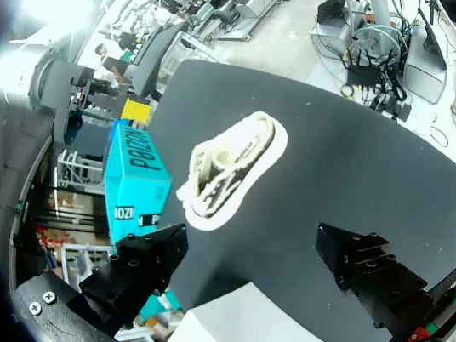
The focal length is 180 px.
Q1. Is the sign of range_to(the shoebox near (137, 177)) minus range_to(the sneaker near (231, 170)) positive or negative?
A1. Positive

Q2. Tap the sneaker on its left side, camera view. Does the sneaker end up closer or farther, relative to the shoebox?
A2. Farther

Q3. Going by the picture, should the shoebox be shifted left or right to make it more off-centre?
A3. Left

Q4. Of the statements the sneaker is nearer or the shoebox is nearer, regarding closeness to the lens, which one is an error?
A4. The shoebox is nearer

